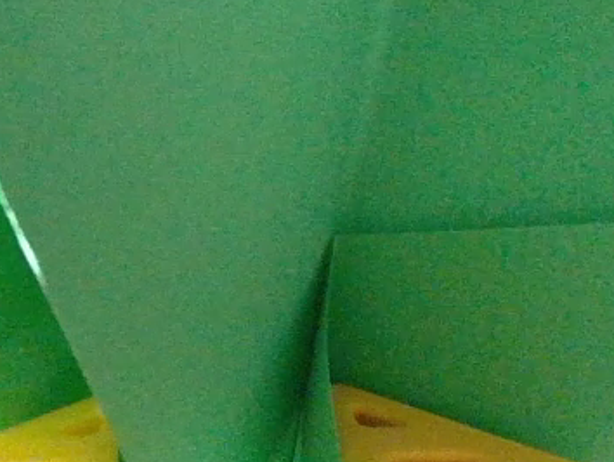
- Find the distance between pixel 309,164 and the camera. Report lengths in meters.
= 0.076
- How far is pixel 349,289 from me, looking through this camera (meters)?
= 0.090
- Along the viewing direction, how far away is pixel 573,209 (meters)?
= 0.085
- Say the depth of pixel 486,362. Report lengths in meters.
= 0.090
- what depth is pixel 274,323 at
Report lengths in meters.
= 0.083
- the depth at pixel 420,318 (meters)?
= 0.089
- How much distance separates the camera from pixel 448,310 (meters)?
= 0.089
